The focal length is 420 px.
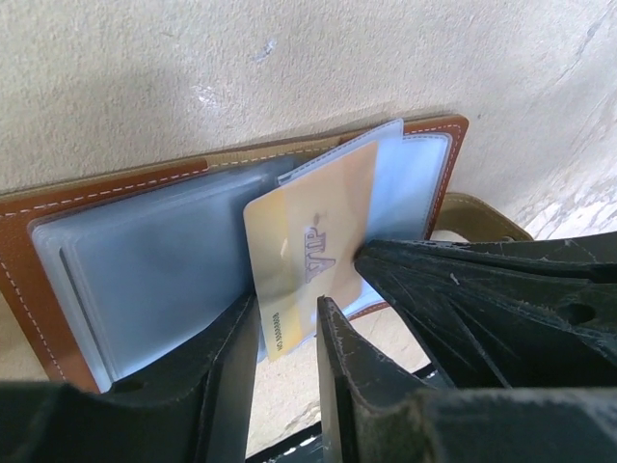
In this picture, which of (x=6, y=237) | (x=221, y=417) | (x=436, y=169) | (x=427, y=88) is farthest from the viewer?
(x=436, y=169)

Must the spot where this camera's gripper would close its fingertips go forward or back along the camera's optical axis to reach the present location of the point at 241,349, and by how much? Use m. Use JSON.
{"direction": "back", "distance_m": 0.043}

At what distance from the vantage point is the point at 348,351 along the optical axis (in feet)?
0.302

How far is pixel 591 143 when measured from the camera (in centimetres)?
23.4

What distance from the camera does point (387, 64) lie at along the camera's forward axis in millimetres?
132

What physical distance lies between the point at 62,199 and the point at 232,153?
1.81 inches

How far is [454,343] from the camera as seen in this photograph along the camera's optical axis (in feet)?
0.514

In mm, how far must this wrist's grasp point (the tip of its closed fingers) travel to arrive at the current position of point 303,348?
71

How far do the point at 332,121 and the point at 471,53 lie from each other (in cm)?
5.9

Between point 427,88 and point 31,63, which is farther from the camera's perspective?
point 427,88

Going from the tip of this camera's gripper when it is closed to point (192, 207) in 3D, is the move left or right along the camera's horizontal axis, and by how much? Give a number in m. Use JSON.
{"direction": "left", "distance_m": 0.026}

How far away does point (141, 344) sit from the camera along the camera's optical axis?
0.453 feet

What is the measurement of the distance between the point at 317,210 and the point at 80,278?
0.245ft

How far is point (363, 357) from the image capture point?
0.292 feet

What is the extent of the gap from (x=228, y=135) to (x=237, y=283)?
54 mm

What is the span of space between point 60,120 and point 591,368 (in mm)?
162

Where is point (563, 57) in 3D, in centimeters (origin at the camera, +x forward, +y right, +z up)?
(17.6, 10.9, 7.4)

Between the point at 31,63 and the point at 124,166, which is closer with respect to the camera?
the point at 31,63

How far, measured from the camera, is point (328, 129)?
0.135 meters

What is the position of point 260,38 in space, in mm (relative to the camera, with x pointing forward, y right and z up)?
(107, -12, 50)

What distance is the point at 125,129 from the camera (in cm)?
10.4

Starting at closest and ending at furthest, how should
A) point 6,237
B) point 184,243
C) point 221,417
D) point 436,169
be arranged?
point 221,417 < point 6,237 < point 184,243 < point 436,169

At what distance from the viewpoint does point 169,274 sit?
129 millimetres

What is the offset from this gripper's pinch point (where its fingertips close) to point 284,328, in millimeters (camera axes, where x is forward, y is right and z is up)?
(21, -2, -14)

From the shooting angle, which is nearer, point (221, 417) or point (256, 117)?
point (221, 417)

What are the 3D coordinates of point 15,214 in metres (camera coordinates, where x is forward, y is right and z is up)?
(0.100, -0.071, 0.004)

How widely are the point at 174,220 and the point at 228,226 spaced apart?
0.018 m
